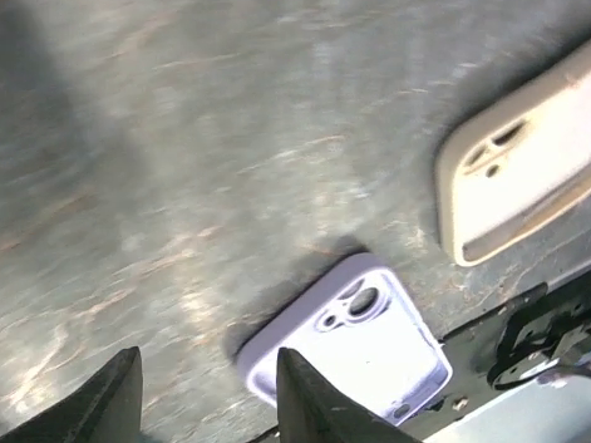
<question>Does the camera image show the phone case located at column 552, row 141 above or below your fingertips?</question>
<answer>Above.</answer>
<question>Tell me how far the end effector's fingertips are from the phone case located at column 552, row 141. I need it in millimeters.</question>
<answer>178mm.</answer>
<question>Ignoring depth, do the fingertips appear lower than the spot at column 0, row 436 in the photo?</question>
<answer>No.</answer>
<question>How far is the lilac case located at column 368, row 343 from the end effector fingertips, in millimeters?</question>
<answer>138mm.</answer>
